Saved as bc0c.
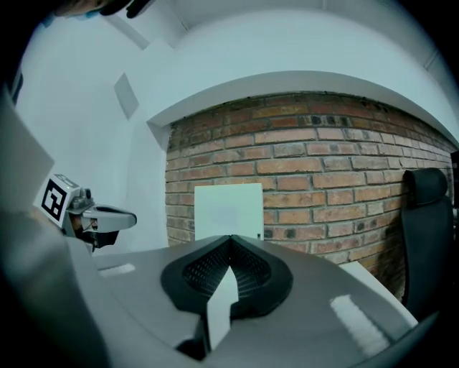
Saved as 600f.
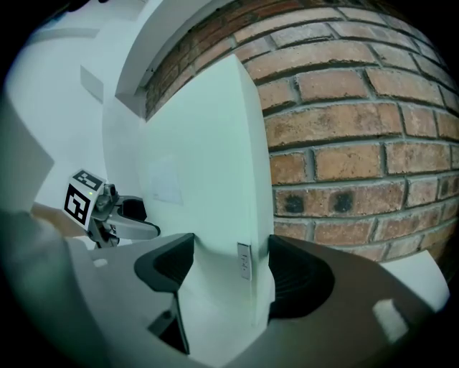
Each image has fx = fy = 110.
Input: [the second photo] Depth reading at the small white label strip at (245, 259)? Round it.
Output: Approximately 6 cm
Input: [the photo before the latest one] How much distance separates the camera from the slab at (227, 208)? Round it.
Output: Approximately 33 cm
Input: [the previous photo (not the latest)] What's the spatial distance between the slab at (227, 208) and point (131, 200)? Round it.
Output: Approximately 42 cm
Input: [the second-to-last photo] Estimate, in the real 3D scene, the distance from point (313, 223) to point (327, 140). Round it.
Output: Approximately 30 cm
